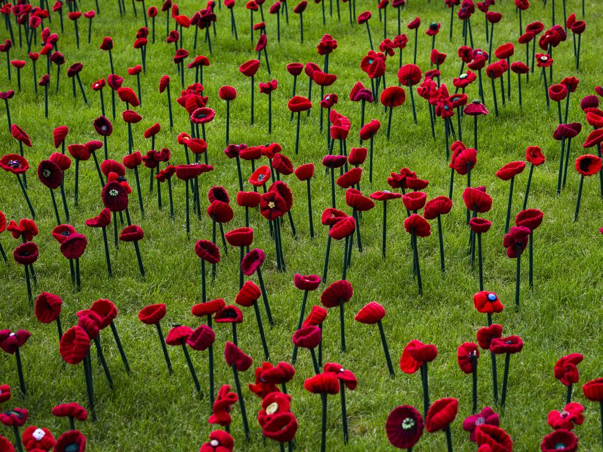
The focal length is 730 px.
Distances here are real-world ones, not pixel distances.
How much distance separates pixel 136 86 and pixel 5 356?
3.93 meters

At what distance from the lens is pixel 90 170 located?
5723mm

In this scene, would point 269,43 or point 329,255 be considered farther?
point 269,43

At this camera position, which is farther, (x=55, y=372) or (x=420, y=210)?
(x=420, y=210)

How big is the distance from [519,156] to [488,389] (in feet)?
8.94

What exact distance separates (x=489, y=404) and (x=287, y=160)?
6.29ft

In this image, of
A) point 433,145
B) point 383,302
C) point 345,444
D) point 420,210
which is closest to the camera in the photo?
point 345,444

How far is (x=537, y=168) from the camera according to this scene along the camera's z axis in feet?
18.2

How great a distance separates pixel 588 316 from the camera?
12.8ft

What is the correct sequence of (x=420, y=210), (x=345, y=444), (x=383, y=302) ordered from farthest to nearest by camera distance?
1. (x=420, y=210)
2. (x=383, y=302)
3. (x=345, y=444)

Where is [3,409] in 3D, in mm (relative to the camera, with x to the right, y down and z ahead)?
(-1374, 847, 3389)

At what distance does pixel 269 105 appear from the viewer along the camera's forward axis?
20.0ft

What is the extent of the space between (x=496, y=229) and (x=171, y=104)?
3183 millimetres

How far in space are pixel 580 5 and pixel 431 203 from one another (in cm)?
623

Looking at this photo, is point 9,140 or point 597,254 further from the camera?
point 9,140

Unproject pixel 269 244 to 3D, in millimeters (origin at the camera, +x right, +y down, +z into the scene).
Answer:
(-206, 119, 4707)

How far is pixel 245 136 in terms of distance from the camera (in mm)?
6035

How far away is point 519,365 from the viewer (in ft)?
11.7

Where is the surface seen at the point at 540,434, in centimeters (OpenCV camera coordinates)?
(102, 89, 314)

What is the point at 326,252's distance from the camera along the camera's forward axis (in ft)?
14.0

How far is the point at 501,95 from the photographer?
670 centimetres

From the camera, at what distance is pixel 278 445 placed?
10.3 ft

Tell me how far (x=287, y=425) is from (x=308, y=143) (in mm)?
3708
